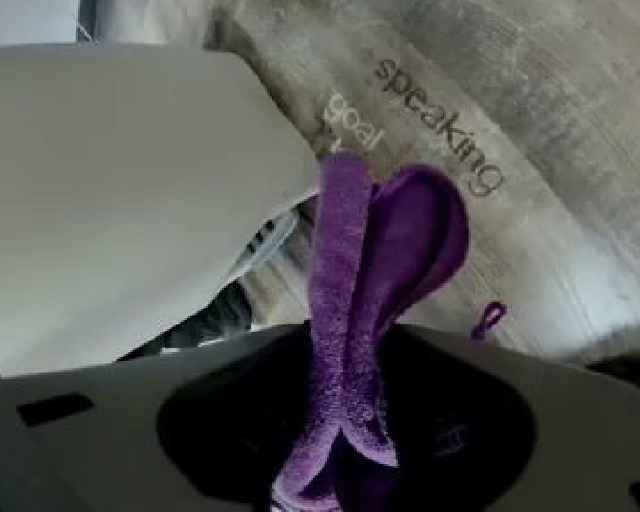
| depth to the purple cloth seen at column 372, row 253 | 99 millimetres |
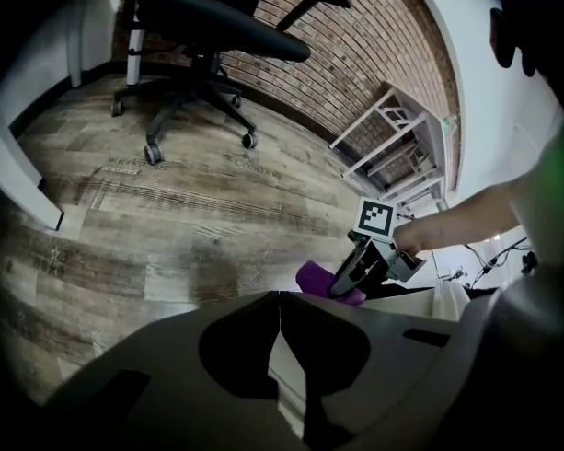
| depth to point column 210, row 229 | 350 millimetres |
